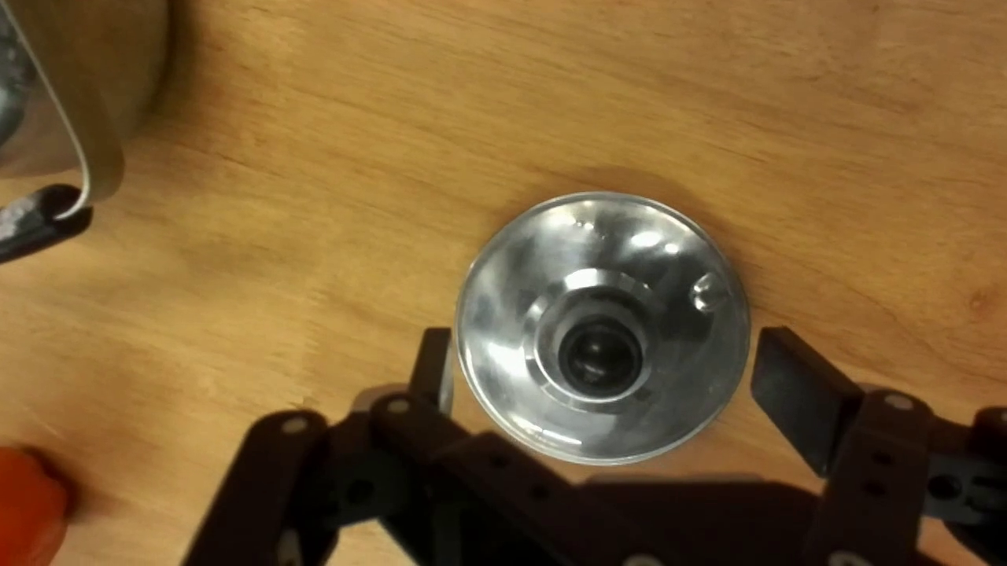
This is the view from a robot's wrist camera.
The width across the lid at [603, 323] works out to 3.7 inches.
Looking through the camera, the lid at [603, 323] is about 7.2 inches away.
The camera sees the kettle at [82, 45] at a depth of 5.9 inches.
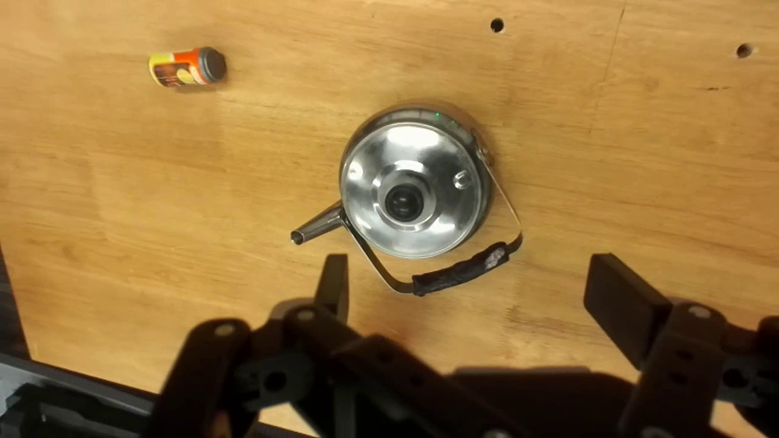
Looking through the camera, the kettle at [417, 175] is about 11.4 inches away.
The camera sees the small can at [196, 67] at a depth of 14.2 inches.
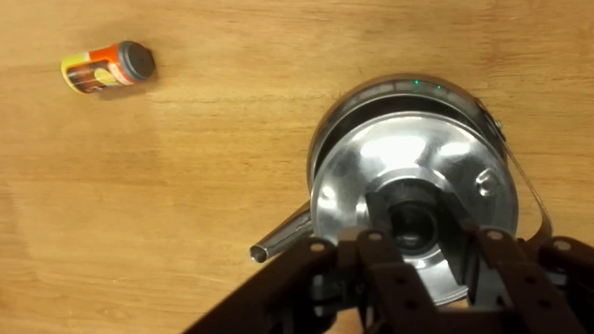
Looking through the camera, the small can at [98, 70] is about 10.7 inches away.
The camera sees the lid at [407, 144] at a depth of 6.9 inches.
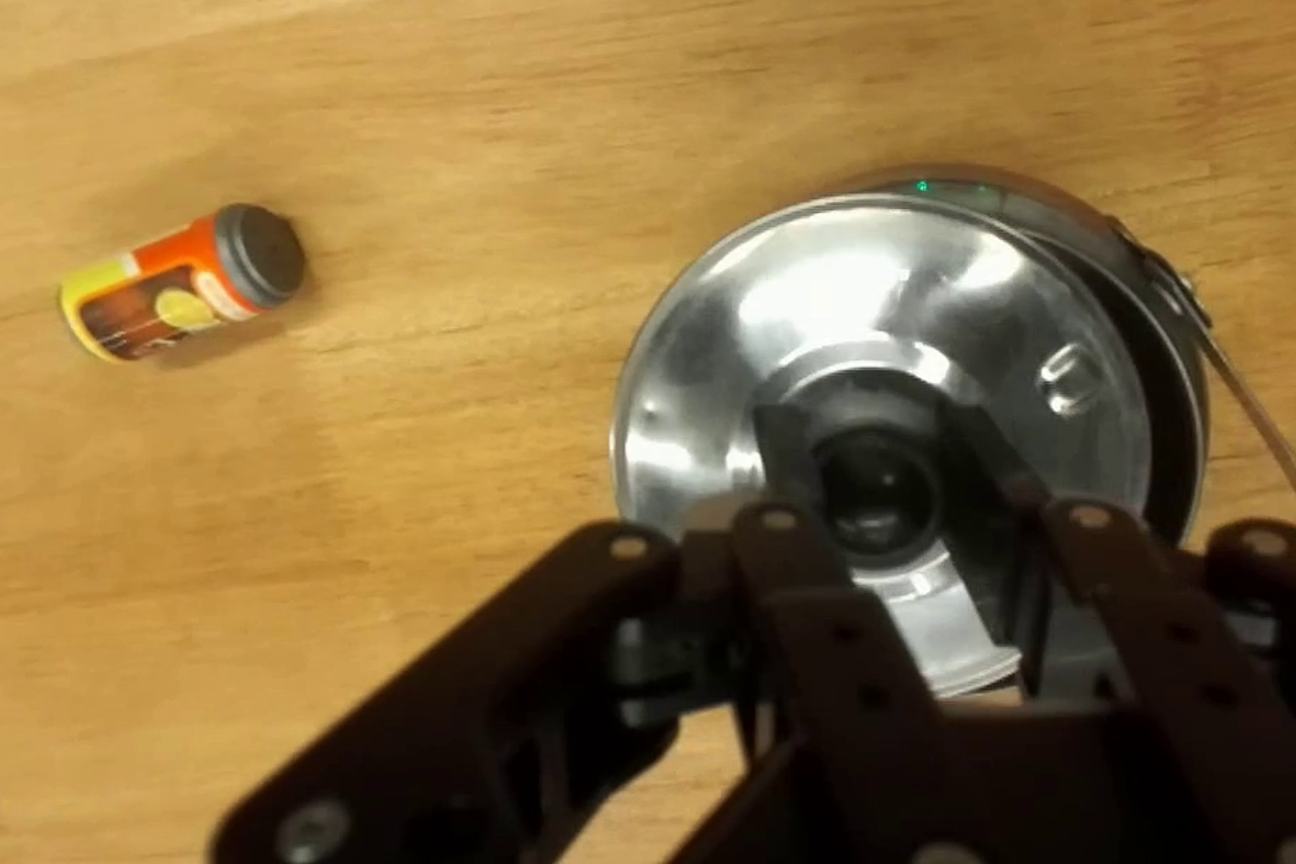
Looking through the camera, the small can at [209, 277] is about 10.2 inches away.
The camera sees the lid at [888, 284] at a depth of 7.1 inches.
